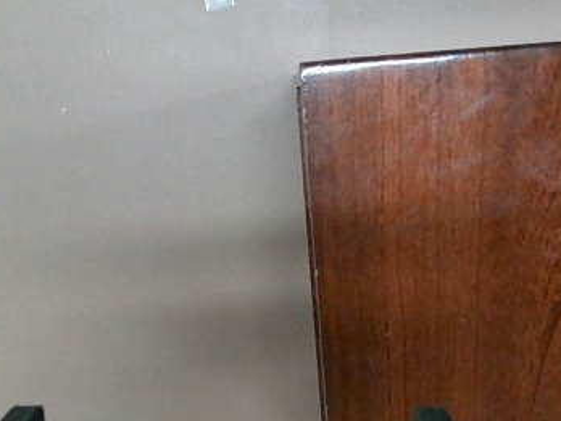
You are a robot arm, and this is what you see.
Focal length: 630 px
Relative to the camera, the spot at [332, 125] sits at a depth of 32.8 cm.
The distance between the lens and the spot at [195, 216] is 54.7 cm.
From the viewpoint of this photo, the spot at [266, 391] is 57.6 cm away.
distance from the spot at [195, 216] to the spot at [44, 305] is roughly 16.1 cm
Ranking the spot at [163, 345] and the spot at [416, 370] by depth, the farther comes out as the spot at [163, 345].
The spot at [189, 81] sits 52.6 cm from the camera.
